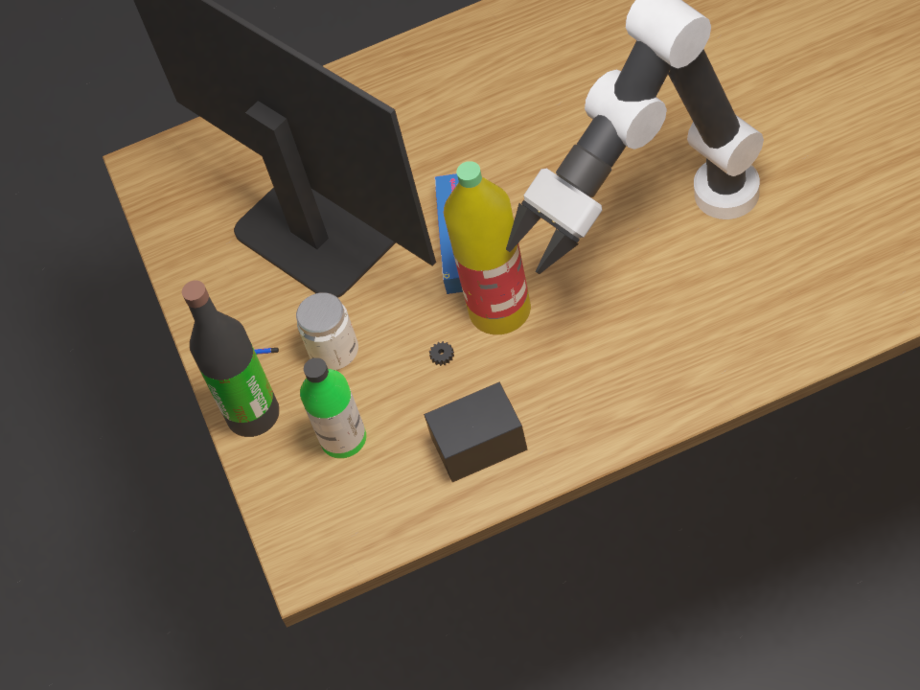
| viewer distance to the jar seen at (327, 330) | 2.34 meters |
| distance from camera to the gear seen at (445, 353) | 2.40 meters |
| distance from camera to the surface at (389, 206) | 2.29 meters |
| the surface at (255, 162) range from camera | 2.65 meters |
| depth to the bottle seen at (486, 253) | 2.25 meters |
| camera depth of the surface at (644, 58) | 2.12 meters |
